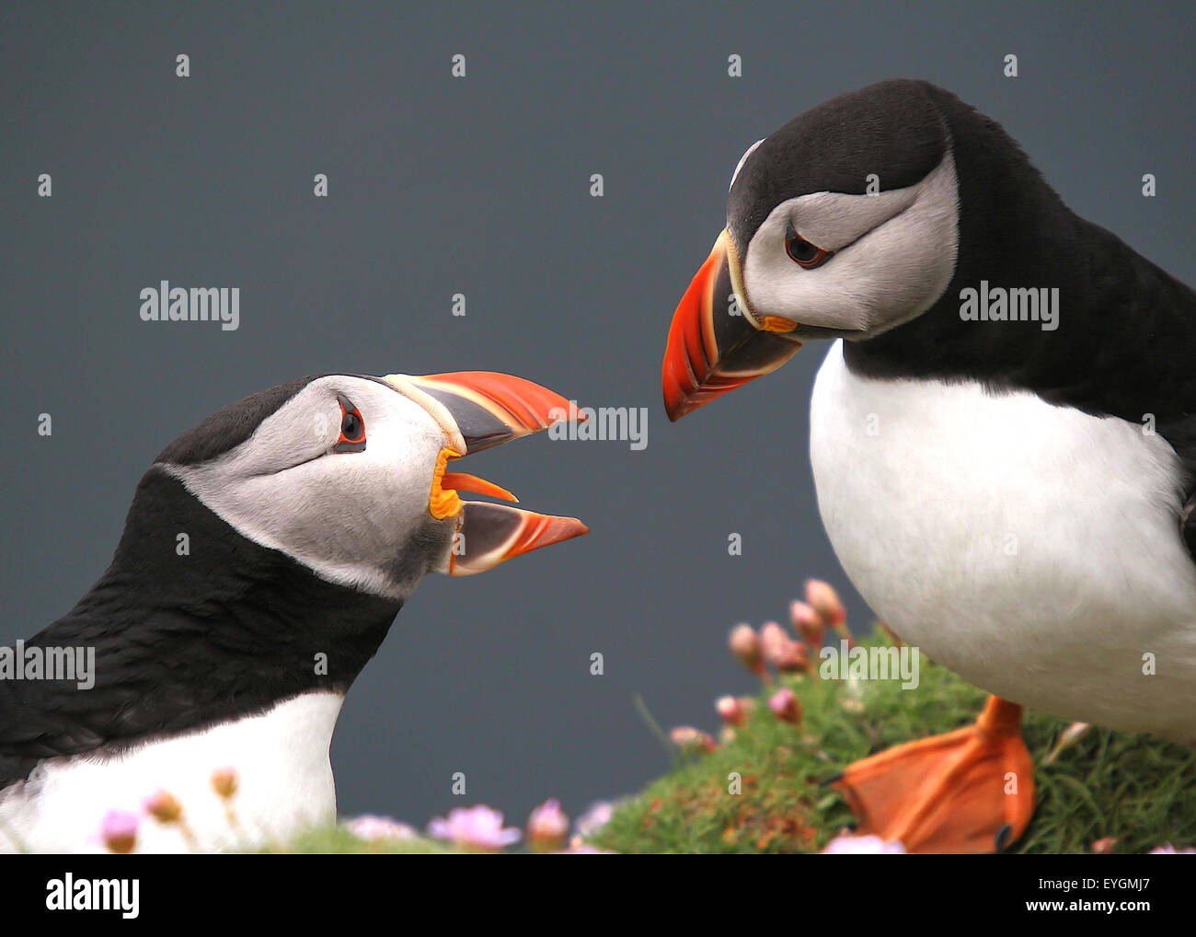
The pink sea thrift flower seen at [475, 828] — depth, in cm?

41.5

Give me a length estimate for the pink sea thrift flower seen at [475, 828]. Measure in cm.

2.0

